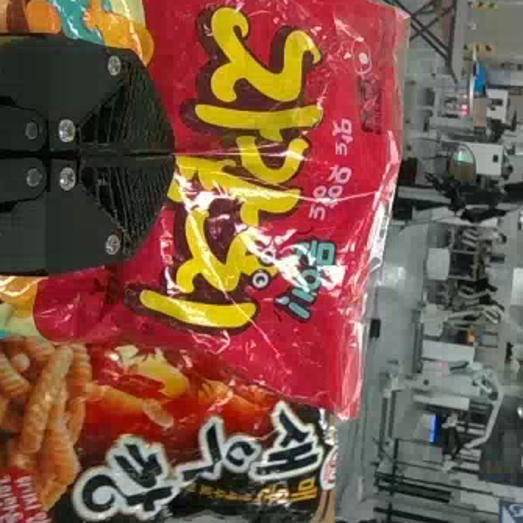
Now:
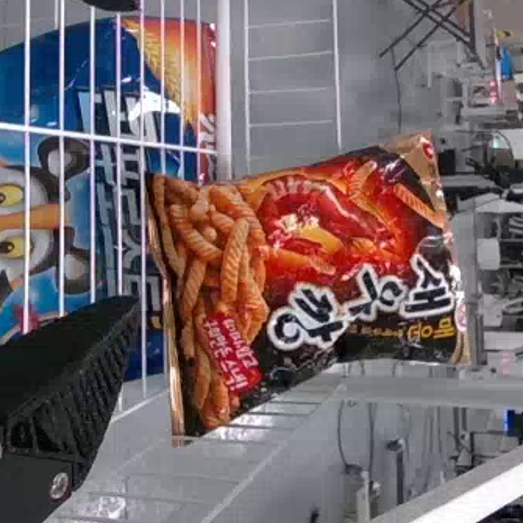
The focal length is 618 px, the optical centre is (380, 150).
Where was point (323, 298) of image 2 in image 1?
[152, 458]
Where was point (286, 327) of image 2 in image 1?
[98, 491]
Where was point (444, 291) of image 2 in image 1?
[310, 446]
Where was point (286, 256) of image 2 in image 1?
[114, 398]
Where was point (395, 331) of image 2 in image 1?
[242, 495]
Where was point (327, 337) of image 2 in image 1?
[149, 506]
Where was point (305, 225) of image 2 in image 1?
[146, 359]
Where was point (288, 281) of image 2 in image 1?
[110, 432]
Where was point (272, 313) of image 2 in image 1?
[82, 473]
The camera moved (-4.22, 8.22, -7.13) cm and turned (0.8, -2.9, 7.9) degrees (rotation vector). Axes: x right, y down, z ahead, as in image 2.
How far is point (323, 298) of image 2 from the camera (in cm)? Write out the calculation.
In image 1: (152, 458)
Lens distortion: small
With the camera's turn undone = (152, 458) rotated by (-0.8, 2.9, -7.9) degrees = (230, 490)
Shift in y = 490 - 298 = 192 px
Pixels from centre = 490 - 150 = 340 px
Depth = (focal length * move down - pixels from centre * move ahead) / shift = (618 * 8.22 - 340 * (-7.13)) / 192 = (5079.96 - (-2424.2)) / 192 = 7504.16 / 192 = 39.1 cm
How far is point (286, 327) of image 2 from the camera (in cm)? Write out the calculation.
In image 1: (98, 491)
Lens distortion: too large to triangulate
Estimated depth ~ 37.9 cm
